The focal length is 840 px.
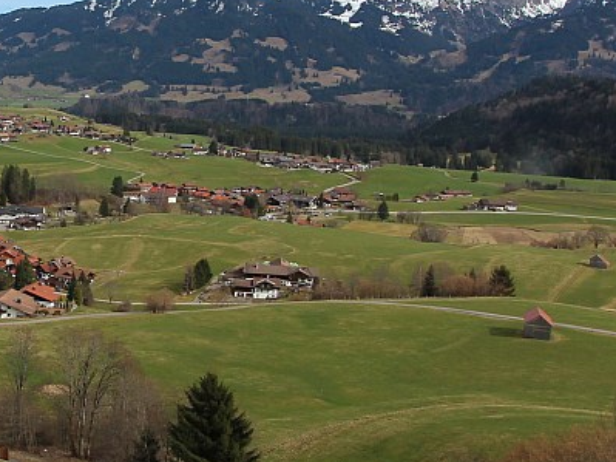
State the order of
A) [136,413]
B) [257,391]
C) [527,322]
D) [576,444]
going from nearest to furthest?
[576,444]
[136,413]
[257,391]
[527,322]

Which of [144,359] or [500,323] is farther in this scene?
[500,323]

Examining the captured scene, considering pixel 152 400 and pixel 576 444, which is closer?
pixel 576 444

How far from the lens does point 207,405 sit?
3840 centimetres

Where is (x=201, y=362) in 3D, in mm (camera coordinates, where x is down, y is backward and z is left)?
(11068, -72202, 9340)

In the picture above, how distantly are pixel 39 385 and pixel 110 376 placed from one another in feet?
35.2

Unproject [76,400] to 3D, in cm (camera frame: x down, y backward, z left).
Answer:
(1081, -5207, 1459)

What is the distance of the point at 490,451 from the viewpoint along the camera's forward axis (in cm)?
5068

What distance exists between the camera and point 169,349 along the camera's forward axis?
73739 millimetres

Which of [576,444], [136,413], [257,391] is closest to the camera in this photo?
[576,444]

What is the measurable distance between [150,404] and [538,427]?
22.1 metres

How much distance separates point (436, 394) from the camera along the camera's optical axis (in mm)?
68906

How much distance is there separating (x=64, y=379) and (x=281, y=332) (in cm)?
2749

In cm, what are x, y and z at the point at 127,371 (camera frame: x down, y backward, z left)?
(944, -5583, 1214)

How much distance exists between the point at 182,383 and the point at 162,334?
40.0 ft

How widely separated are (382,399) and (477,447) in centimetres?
1580

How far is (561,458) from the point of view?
37.5m

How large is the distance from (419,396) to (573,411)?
11.3 metres

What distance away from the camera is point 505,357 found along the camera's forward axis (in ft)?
251

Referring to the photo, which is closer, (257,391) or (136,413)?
(136,413)

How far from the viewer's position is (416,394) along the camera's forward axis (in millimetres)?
68790

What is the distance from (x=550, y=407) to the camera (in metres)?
62.9

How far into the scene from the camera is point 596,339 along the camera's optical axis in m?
80.9
